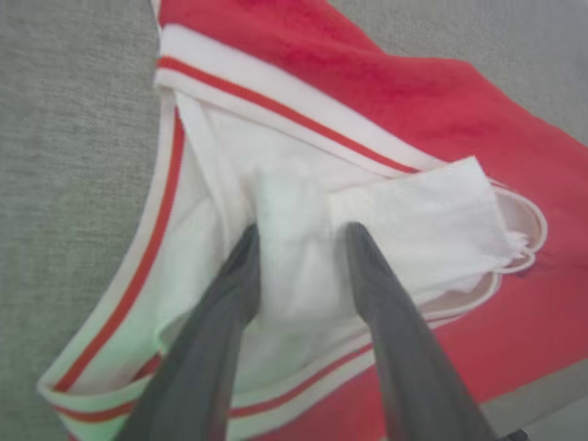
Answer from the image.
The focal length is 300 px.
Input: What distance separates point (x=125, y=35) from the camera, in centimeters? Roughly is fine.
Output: 11 cm
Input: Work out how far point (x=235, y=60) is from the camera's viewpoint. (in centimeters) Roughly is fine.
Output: 11 cm
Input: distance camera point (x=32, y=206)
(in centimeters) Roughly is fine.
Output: 9 cm
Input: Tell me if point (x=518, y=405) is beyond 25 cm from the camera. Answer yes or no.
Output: no
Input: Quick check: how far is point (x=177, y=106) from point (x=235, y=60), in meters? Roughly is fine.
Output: 0.03 m
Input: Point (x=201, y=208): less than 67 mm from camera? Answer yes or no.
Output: no
